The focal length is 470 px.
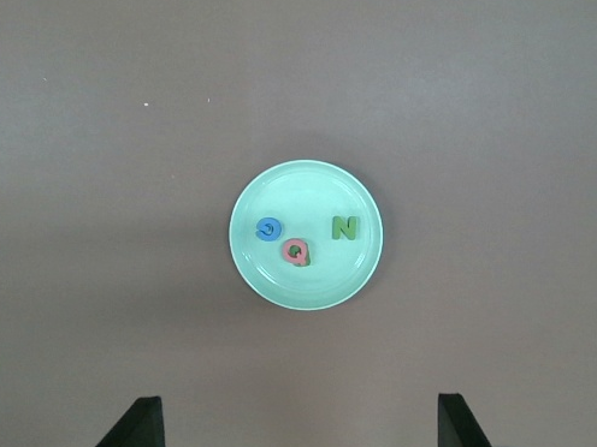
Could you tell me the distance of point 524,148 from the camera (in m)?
0.58

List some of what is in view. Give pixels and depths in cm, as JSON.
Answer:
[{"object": "pale green plate", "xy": [305, 191], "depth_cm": 61.4}]

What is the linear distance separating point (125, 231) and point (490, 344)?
0.53m

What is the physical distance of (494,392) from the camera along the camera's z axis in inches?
25.21

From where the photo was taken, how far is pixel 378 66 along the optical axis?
583mm

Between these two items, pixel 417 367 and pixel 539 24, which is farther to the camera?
pixel 417 367

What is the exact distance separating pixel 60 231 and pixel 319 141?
37.2 cm

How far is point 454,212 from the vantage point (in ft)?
1.98

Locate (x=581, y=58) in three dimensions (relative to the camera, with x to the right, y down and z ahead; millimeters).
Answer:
(354, -207, 559)

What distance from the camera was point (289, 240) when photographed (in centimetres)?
61.8

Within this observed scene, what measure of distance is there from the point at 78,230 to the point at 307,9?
419 millimetres

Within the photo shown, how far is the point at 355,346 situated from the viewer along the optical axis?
0.65 m

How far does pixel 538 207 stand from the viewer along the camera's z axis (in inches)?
23.34

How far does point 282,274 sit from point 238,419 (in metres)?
0.23

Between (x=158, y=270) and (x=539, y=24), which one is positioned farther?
(x=158, y=270)

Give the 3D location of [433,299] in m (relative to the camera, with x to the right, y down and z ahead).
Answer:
(0.186, 0.105, 0.626)

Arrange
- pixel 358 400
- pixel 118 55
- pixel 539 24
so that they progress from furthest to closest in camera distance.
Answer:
pixel 358 400 → pixel 118 55 → pixel 539 24

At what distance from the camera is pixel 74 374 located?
690 mm
